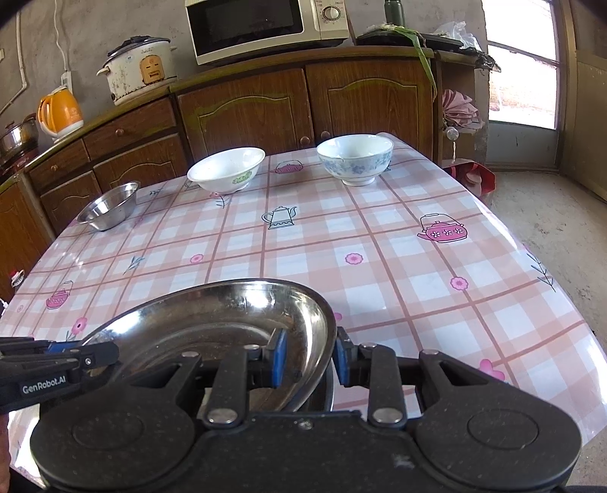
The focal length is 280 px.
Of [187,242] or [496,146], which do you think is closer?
[187,242]

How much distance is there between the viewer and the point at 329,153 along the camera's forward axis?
46.0 centimetres

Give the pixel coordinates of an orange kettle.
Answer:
(60, 111)

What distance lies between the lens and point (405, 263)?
291 mm

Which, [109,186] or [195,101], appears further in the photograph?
[109,186]

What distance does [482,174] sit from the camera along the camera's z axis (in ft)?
3.18

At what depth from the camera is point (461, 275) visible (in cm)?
26.3

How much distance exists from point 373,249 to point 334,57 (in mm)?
607

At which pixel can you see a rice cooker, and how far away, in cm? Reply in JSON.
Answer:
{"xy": [140, 68], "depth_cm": 67.2}

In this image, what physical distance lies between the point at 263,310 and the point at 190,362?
0.12 m

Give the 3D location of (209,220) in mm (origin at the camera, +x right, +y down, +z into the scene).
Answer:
(-154, -73, 435)

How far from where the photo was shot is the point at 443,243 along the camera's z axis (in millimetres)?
304

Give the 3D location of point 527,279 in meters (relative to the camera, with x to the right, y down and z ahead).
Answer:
(0.238, 0.014, 0.235)

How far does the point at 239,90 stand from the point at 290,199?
45.5 cm

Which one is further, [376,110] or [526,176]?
[526,176]

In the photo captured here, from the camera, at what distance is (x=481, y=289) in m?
0.24

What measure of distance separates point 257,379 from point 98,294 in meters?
0.38

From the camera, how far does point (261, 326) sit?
194 millimetres

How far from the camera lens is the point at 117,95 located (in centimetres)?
71.8

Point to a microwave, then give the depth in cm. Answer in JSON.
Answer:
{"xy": [266, 26], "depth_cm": 59.1}
